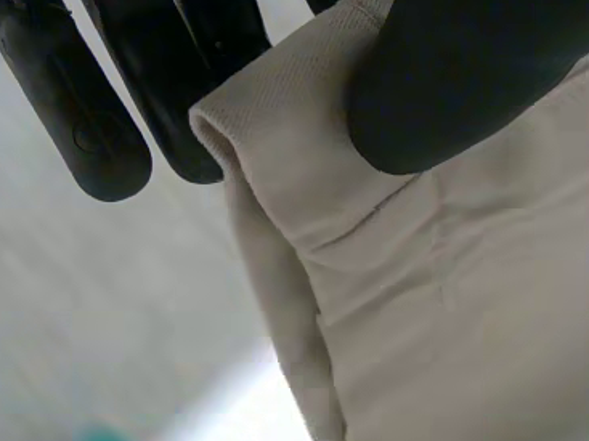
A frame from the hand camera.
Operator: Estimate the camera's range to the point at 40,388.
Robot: about 58.1 centimetres
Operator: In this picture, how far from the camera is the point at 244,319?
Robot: about 63.5 centimetres
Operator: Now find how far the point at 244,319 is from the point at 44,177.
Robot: about 23.7 centimetres
